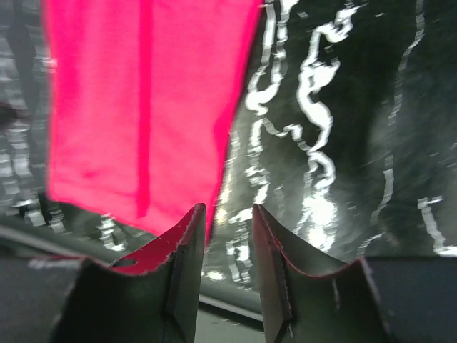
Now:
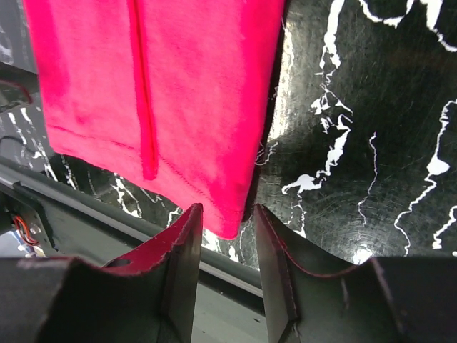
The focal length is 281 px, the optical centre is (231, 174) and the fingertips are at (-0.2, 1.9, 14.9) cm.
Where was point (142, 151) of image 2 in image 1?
[138, 198]
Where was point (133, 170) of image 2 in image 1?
[127, 211]
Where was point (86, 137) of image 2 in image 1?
[90, 188]
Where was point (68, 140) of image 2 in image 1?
[72, 190]
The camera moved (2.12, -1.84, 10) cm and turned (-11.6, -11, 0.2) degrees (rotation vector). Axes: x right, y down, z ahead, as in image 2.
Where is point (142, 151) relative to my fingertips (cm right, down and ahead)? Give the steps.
Match in image 1: (138, 198)
Lens distortion: small
Corrected for the turn = (138, 198) rotated by (11.6, 11, -0.2) degrees = (195, 141)
Shift in x = 195 - 142 = 53 px
Pixels from centre = 195 - 231 = -36 px
Depth = (focal length * move right - pixels from centre * move ahead) / shift = (281 * 2.12 - (-36) * 10) / 53 = (595.72 - (-360)) / 53 = 955.72 / 53 = 18.0 cm
Right of the camera = (x - centre x) * depth / focal length = (142 - 231) * 18.0 / 281 = -5.7 cm
Down from the camera = (y - centre y) * depth / focal length = (151 - 174) * 18.0 / 281 = -1.5 cm
From the fingertips = (right, down, depth) - fingertips = (-5.7, -1.5, 18.0) - (-0.2, 1.9, 14.9) = (-5.5, -3.4, 3.1) cm
Between the fingers? no
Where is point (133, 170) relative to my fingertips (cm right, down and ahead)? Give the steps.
Match in image 1: (127, 211)
Lens distortion: small
Corrected for the turn = (127, 211) rotated by (11.6, 11, -0.2) degrees = (186, 154)
Shift in x = 186 - 133 = 53 px
Pixels from centre = 186 - 231 = -45 px
Depth = (focal length * move right - pixels from centre * move ahead) / shift = (281 * 2.12 - (-45) * 10) / 53 = (595.72 - (-450)) / 53 = 1045.72 / 53 = 19.7 cm
Right of the camera = (x - centre x) * depth / focal length = (133 - 231) * 19.7 / 281 = -6.9 cm
Down from the camera = (y - centre y) * depth / focal length = (170 - 174) * 19.7 / 281 = -0.3 cm
From the fingertips = (right, down, depth) - fingertips = (-6.9, -0.3, 19.7) - (-0.2, 1.9, 14.9) = (-6.7, -2.2, 4.8) cm
Between the fingers? no
